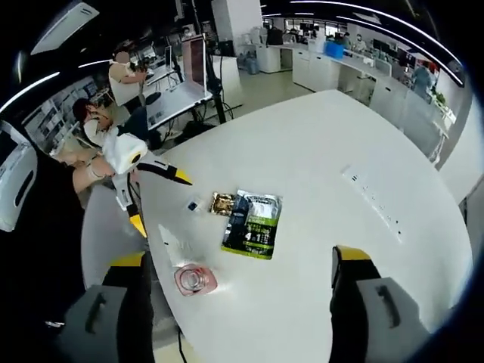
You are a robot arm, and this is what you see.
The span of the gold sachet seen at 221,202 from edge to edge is 5.4 cm.
